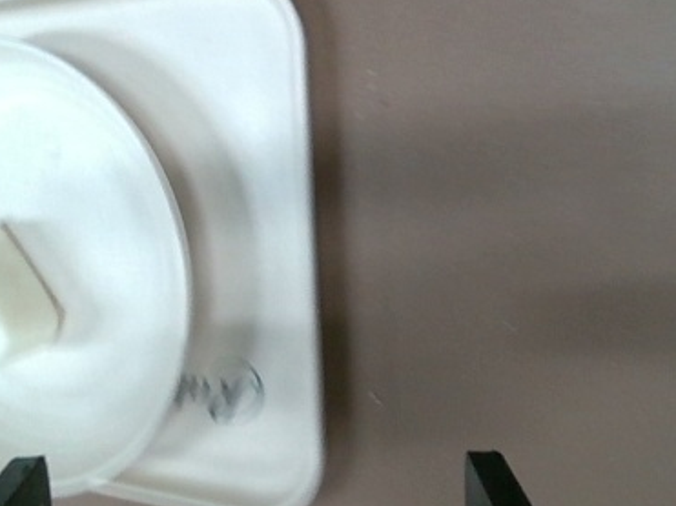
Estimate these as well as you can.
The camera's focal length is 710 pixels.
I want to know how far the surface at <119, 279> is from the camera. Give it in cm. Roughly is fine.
30

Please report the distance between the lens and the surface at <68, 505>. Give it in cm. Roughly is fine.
34

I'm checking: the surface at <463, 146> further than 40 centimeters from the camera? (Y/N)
N

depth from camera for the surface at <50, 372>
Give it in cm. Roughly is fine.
32

